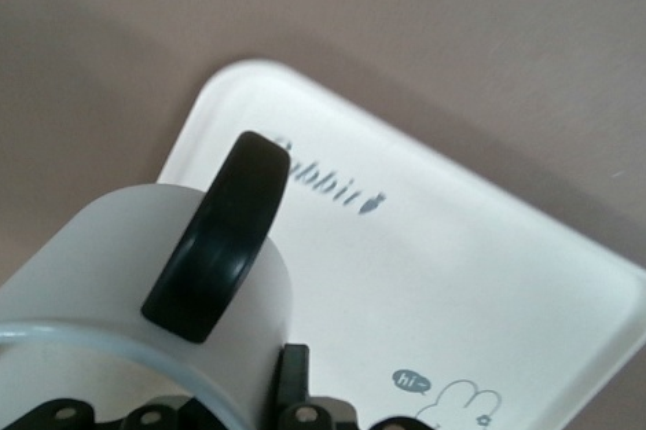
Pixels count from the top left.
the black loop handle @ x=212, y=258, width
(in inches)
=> Looks like 0.5 in.
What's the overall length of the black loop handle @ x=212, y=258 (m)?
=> 0.043 m, roughly.
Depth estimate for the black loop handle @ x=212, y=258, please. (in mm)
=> Maybe 101 mm.
